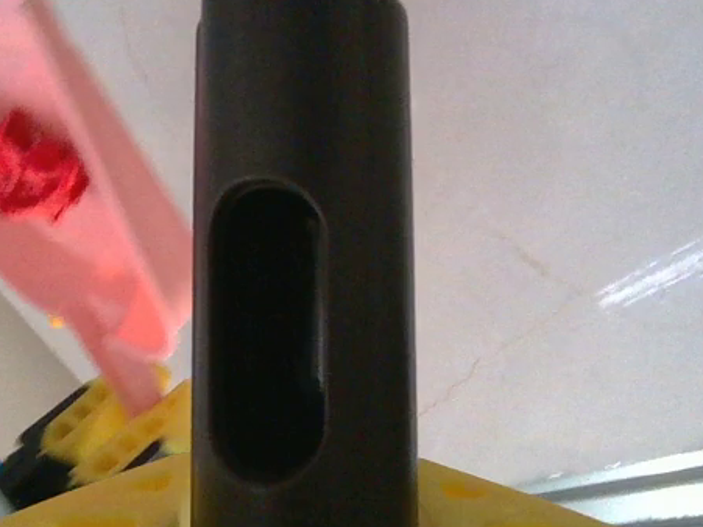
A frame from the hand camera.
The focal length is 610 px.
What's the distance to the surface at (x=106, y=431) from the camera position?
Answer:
26.2 centimeters
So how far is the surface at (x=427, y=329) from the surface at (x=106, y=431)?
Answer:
18.3 centimeters
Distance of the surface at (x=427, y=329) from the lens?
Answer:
35.9 centimeters
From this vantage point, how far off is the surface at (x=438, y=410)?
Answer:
39.3 centimeters
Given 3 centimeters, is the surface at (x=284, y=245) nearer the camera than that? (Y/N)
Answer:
N
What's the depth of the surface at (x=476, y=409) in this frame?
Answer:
37.3 centimeters
